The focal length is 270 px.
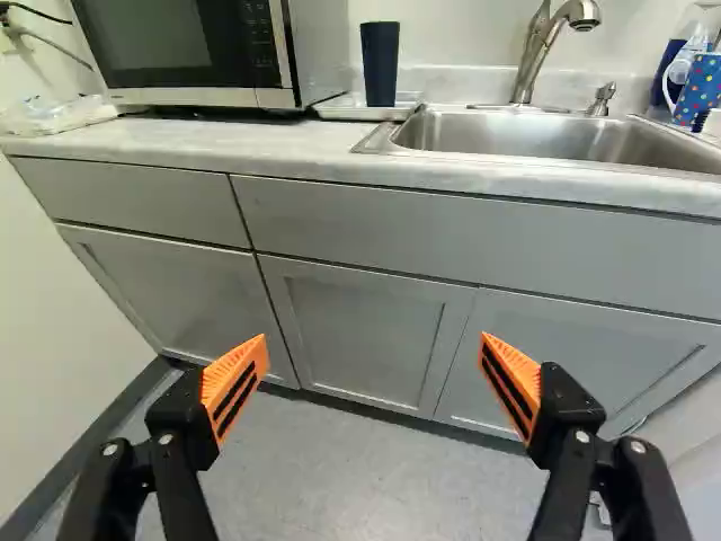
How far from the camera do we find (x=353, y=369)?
0.789 metres

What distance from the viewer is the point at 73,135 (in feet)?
1.841

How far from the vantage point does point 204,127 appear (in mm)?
568

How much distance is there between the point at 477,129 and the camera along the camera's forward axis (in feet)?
2.316

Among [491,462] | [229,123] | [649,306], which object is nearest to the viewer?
[649,306]

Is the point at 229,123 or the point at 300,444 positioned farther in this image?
the point at 300,444

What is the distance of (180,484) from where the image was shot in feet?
0.292

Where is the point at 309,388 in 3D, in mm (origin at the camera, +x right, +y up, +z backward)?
(-203, -362, -899)

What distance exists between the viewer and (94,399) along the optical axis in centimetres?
82.4

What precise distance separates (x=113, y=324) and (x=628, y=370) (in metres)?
1.374

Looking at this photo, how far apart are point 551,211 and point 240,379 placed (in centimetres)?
41.7

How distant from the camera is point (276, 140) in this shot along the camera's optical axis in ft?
1.600

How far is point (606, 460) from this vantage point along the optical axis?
0.099 m

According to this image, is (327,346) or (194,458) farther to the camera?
(327,346)

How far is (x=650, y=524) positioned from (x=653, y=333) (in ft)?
1.841

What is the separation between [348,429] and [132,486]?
2.872 ft

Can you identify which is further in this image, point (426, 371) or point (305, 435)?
point (305, 435)

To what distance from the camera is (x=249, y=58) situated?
0.517 metres

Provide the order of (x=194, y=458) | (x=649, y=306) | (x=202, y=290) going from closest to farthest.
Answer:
(x=194, y=458), (x=649, y=306), (x=202, y=290)

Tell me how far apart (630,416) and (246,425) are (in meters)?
1.067

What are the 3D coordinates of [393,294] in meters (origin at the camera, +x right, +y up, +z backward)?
(0.047, -0.030, -0.543)

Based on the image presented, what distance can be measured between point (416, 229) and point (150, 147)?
49.6 centimetres

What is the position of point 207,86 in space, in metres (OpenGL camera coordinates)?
(-0.347, 0.414, -0.570)
